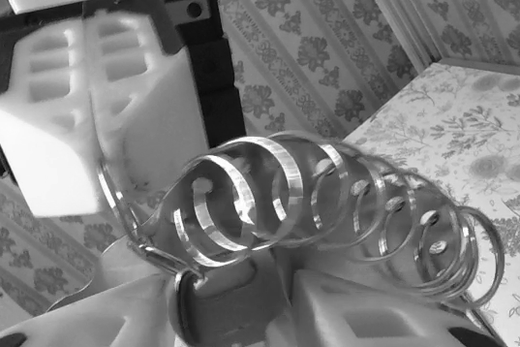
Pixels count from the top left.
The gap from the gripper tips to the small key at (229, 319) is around 0.3 inches.
